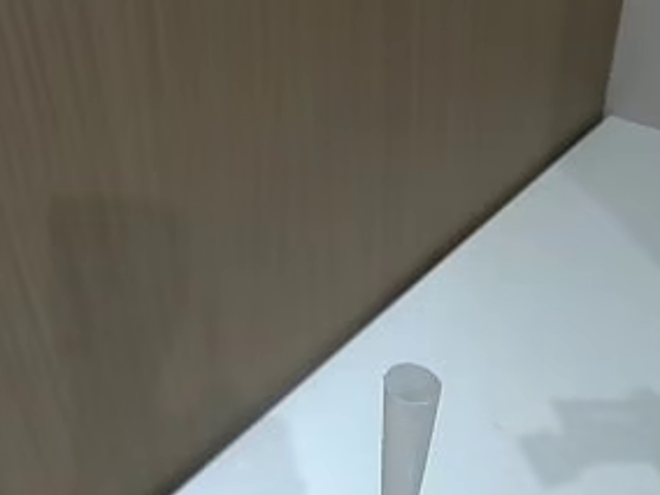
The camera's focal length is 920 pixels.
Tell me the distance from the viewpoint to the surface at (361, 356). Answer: Estimated at 20.1 in.
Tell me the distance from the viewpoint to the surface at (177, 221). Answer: Estimated at 14.1 in.
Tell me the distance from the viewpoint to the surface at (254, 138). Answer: Estimated at 15.0 in.
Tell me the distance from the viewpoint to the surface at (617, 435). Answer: Estimated at 18.1 in.
